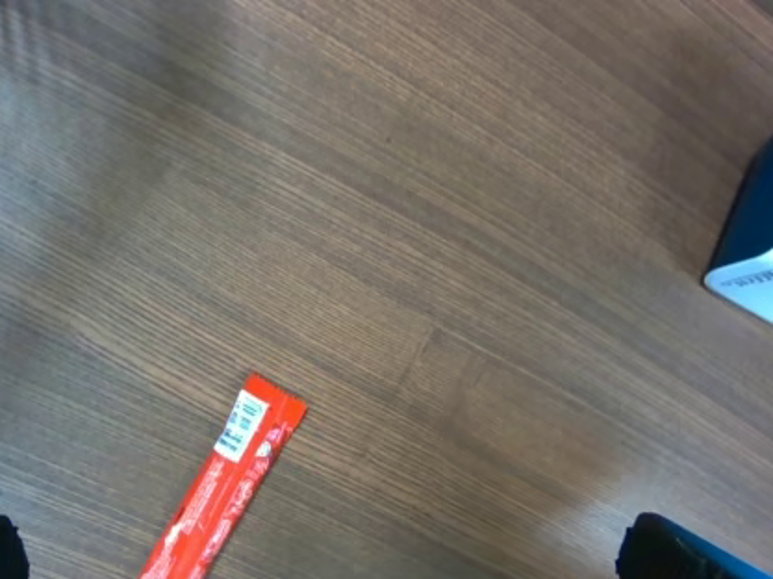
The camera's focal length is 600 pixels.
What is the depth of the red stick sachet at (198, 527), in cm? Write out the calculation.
Real size ≈ 2.7 cm
Endpoints: (177, 515), (223, 542)
Size in the image = √((223 − 177)² + (542 − 515)²) = 53 px
Depth = focal length × real size ÷ size in the image = 600 × 2.7 ÷ 53 = 30.6 cm
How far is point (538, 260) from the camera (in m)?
0.35
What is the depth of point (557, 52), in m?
0.35
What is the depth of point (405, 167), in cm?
33.1
